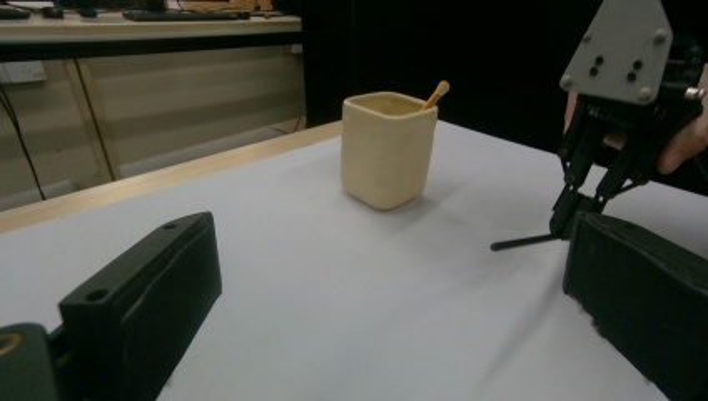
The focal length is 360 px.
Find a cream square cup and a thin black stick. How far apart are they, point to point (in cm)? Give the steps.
Cream square cup: at (384, 154), depth ≈ 36.9 cm
Thin black stick: at (521, 243), depth ≈ 36.6 cm
Offset in the image plane ≈ 16.5 cm
Depth offset = 36.9 - 36.6 = 0.3 cm
Straight-line distance = sqrt(offset in the image plane^2 + depth offset^2) = sqrt(16.5^2 + 0.3^2) = 16.5 cm
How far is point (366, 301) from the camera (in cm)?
29.0
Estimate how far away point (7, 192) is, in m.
1.15
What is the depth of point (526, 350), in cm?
25.8
